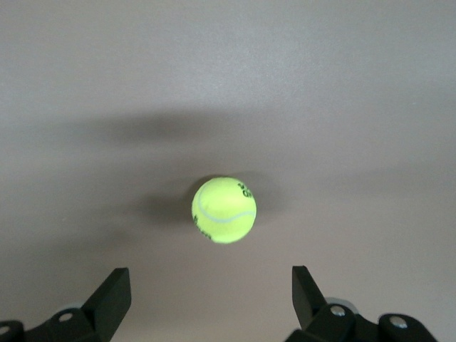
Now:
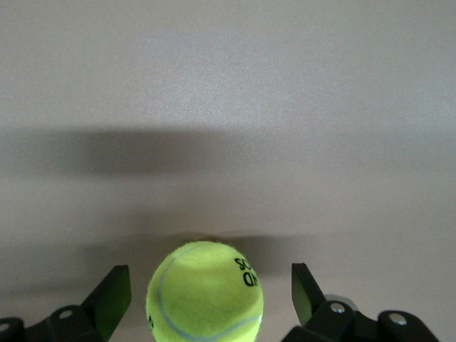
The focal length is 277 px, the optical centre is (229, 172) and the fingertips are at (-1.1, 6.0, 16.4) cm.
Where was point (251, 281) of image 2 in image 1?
[247, 194]
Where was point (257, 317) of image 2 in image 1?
[253, 213]
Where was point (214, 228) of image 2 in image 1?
[224, 170]
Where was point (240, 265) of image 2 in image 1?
[241, 186]
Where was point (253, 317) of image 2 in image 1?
[249, 212]
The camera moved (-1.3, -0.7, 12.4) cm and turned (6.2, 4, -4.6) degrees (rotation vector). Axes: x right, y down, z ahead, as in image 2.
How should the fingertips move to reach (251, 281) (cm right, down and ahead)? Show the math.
Match in image 1: (247, 194)
Lens distortion: small
Without the rotation = (247, 194) rotated by (-6.2, -4, 4.6) degrees = (225, 225)
Disparity in y = 225 - 281 = -56 px
Pixels from centre = 225 - 172 = 53 px
Depth = (focal length * move down - pixels from centre * move ahead) / disparity = (277 * (-0.7) - 53 * 12.4) / (-56) = (-193.9 - 657.2) / (-56) = -851.1 / (-56) = 15.2 cm
Right of the camera = (x - centre x) * depth / focal length = (251 - 229) * 15.2 / 277 = 1.2 cm
Down from the camera = (y - centre y) * depth / focal length = (281 - 172) * 15.2 / 277 = 6.0 cm
Offset = (right, down, depth) - fingertips = (1.2, 6.0, 15.2) - (-1.1, 6.0, 16.4) = (2.3, 0.0, -1.2) cm
Would closing now pinch that exact spot? maybe
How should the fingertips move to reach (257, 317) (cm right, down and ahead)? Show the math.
Match in image 1: (253, 213)
Lens distortion: small
Without the rotation = (253, 213) rotated by (-6.2, -4, 4.6) degrees = (229, 245)
Disparity in y = 245 - 317 = -72 px
Pixels from centre = 245 - 172 = 73 px
Depth = (focal length * move down - pixels from centre * move ahead) / disparity = (277 * (-0.7) - 73 * 12.4) / (-72) = (-193.9 - 905.2) / (-72) = -1099.1 / (-72) = 15.3 cm
Right of the camera = (x - centre x) * depth / focal length = (257 - 229) * 15.3 / 277 = 1.5 cm
Down from the camera = (y - centre y) * depth / focal length = (317 - 172) * 15.3 / 277 = 8.0 cm
Offset = (right, down, depth) - fingertips = (1.5, 8.0, 15.3) - (-1.1, 6.0, 16.4) = (2.6, 2.0, -1.1) cm
Would closing now pinch that exact spot? no
